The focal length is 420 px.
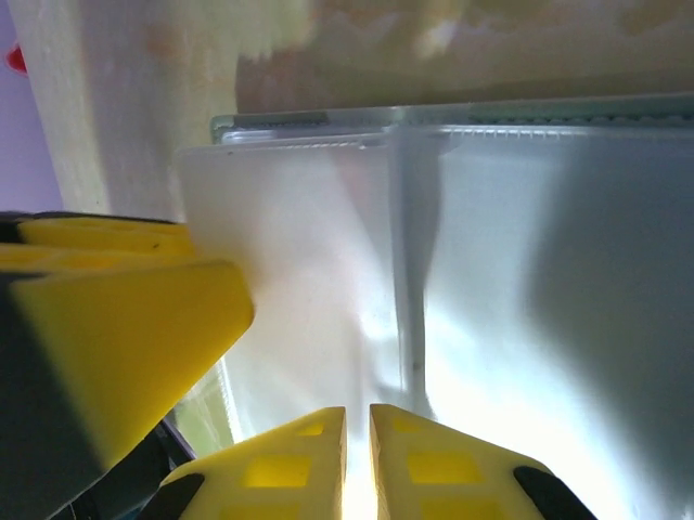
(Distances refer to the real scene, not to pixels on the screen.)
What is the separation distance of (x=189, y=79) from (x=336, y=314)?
0.12 metres

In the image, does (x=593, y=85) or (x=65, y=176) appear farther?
(x=65, y=176)

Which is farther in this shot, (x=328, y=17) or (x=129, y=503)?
(x=129, y=503)

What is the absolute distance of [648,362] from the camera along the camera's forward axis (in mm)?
64

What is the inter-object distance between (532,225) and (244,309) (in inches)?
2.40

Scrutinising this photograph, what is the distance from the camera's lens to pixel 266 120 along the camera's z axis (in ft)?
0.43

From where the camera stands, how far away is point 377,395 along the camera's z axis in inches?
4.27

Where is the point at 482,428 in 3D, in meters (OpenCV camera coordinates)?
(0.029, 0.037, 0.093)

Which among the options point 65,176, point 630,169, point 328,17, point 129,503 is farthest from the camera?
point 65,176

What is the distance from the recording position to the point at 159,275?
7.8 centimetres

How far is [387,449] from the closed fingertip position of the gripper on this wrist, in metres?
0.02

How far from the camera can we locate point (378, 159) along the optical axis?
90mm

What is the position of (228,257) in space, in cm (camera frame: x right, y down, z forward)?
(-3.2, -0.1, 10.9)

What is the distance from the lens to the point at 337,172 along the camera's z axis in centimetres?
9.3

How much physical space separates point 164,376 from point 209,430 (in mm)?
226

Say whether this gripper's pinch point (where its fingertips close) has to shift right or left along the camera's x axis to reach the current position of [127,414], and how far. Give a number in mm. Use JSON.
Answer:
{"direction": "left", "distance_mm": 40}

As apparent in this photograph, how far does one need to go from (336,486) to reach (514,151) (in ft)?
0.20

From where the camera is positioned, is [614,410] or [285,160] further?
[285,160]

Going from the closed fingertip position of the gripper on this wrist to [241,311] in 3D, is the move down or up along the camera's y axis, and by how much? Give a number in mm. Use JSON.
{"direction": "up", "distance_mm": 25}

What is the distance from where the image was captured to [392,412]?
0.09m

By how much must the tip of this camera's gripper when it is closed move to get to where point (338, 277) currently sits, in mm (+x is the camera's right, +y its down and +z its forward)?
(-4, -32, 9)

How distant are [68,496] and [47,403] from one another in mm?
18

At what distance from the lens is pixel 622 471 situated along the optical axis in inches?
2.80

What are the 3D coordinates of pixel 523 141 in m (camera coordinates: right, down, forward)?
(0.029, -0.020, 0.069)

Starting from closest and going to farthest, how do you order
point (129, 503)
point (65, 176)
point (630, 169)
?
point (630, 169) → point (129, 503) → point (65, 176)

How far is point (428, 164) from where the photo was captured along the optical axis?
0.08 m
